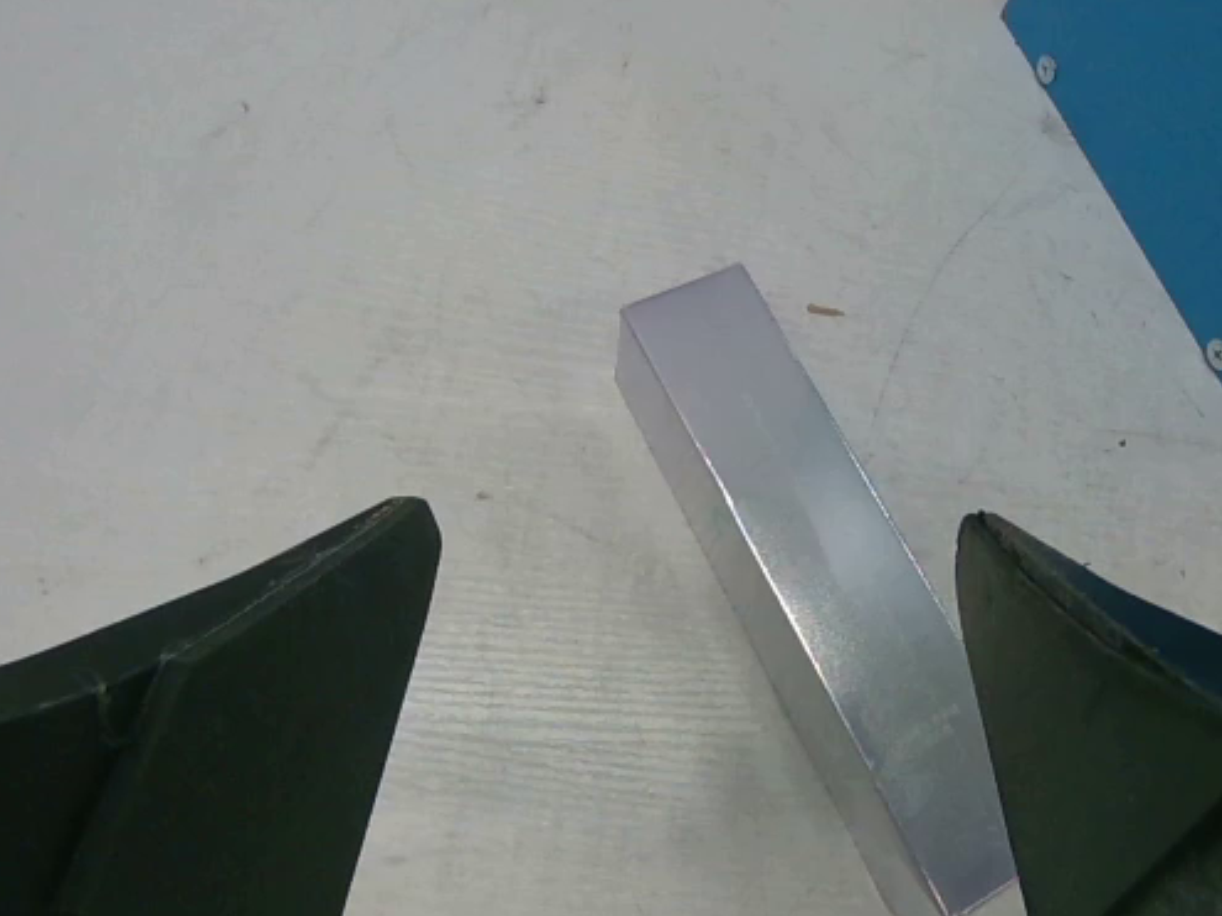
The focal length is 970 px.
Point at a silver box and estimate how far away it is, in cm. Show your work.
Location: (855, 640)
Opposite edges: (672, 289), (986, 897)
Size in pixels = sqrt((986 - 672)**2 + (897 - 289)**2) = 684 px
True size ~ 16.5 cm
Distance = focal length * true size / size in pixels = 970 * 16.5 / 684 = 23.4 cm
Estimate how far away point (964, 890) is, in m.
0.211
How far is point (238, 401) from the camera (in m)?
0.276
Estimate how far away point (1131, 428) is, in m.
0.318
